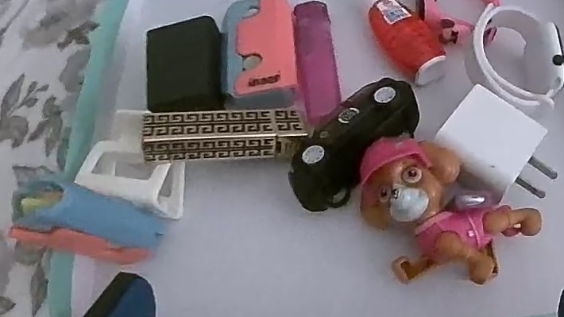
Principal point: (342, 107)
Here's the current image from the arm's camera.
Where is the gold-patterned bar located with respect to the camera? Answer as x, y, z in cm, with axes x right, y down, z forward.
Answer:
(-5.6, -0.1, 22.3)
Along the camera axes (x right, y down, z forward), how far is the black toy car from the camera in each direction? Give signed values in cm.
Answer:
(1.4, -1.1, 22.1)
